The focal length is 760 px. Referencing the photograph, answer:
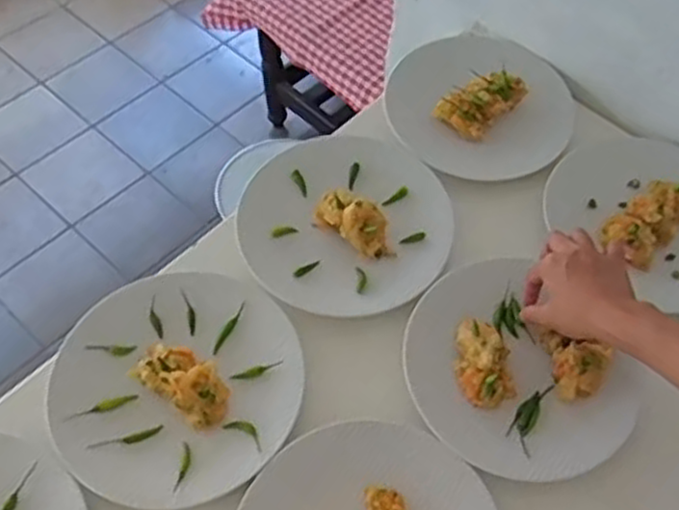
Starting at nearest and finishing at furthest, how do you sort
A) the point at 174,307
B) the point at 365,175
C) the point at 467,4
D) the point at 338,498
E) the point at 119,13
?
the point at 338,498 < the point at 174,307 < the point at 365,175 < the point at 467,4 < the point at 119,13

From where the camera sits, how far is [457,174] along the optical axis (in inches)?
30.71

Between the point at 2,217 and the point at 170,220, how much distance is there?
361 mm

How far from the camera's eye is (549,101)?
2.638 ft

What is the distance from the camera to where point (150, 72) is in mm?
1891

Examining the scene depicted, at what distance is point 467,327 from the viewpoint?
0.654 m

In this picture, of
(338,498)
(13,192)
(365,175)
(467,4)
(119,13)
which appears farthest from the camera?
(119,13)

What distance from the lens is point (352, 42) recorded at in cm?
139.4

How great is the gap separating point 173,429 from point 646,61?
0.573m

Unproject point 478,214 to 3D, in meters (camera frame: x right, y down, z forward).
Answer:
(0.136, -0.040, 0.737)

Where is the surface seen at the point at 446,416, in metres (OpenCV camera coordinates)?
(0.088, 0.132, 0.627)

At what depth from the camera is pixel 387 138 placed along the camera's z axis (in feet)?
2.554

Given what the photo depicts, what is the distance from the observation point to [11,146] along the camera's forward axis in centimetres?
174.2

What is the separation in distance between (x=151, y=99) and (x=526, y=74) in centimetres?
123.5

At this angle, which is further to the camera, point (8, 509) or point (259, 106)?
point (259, 106)

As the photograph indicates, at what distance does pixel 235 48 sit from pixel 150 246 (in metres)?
0.610

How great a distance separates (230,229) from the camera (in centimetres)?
71.7

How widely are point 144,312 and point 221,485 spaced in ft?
0.551

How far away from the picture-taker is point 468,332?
652 mm

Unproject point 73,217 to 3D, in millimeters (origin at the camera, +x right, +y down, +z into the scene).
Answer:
(-568, -82, 1665)

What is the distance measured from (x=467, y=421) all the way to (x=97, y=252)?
1.173 m

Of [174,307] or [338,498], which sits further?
[174,307]

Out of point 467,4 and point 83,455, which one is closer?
point 83,455
